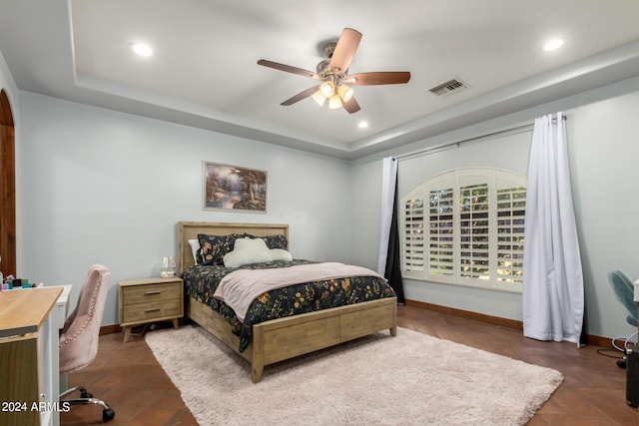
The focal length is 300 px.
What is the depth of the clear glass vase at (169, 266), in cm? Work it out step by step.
Edge pixels: (168, 256), (168, 278)
Actual size ≈ 26.7 cm
Size in the image = 278 − 256 = 22 px
Depth = focal length × actual size ÷ size in the image = 300 × 26.7 ÷ 22 = 364.1 cm
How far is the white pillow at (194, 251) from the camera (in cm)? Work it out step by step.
Edge pixels: (190, 238), (196, 264)
Actual size ≈ 34.6 cm
Size in the image = √((196 − 190)² + (264 − 238)²) = 27 px
Depth = focal length × actual size ÷ size in the image = 300 × 34.6 ÷ 27 = 384.4 cm
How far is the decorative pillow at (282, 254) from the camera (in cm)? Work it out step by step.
Edge pixels: (270, 254), (291, 255)
Actual size ≈ 28.7 cm
Size in the image = √((291 − 270)² + (255 − 254)²) = 21 px
Depth = focal length × actual size ÷ size in the image = 300 × 28.7 ÷ 21 = 410.0 cm
